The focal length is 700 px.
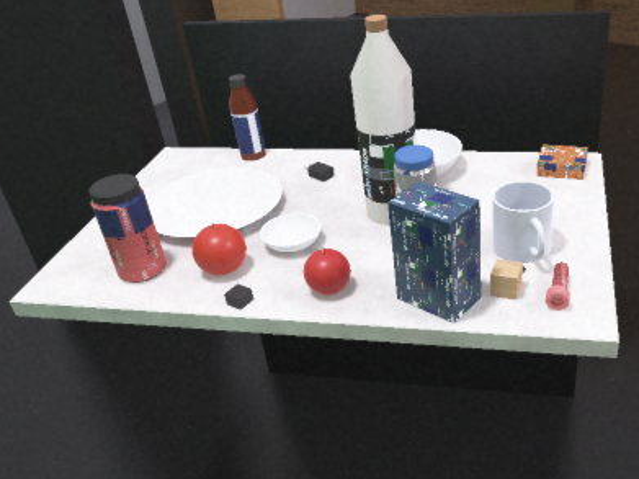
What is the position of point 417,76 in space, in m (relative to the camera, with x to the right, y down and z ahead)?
(0.206, -0.341, 1.463)

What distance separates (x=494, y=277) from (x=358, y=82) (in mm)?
335

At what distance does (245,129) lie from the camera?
1337 mm

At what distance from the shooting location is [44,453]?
6.445 ft

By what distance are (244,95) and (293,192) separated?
0.21m

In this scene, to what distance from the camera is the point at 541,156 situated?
1.18m

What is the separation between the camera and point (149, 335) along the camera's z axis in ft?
7.65

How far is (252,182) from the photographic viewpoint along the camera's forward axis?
1.27m

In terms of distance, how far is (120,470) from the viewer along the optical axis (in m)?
1.87

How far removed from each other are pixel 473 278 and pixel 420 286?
0.07 meters

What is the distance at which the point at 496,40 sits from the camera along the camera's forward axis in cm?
137.5

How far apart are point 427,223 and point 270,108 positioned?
852 millimetres

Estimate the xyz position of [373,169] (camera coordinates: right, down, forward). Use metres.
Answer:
(0.083, -0.107, 1.065)

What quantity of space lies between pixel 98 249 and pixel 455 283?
23.86 inches

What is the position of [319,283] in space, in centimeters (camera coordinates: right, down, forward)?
(0.2, 5.9, 94.7)

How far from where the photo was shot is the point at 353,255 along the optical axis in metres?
1.05

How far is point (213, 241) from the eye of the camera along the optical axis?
1.01 m
